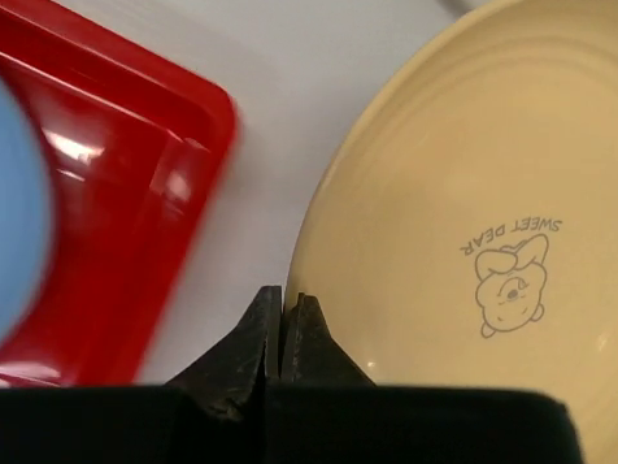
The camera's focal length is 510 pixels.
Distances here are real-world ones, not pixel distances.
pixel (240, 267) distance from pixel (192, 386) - 243 millimeters
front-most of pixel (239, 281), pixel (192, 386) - Pixel (192, 386)
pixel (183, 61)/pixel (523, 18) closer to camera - Pixel (523, 18)
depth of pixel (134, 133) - 287 millimeters
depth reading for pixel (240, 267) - 320 millimeters
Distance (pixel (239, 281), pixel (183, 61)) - 134 millimeters
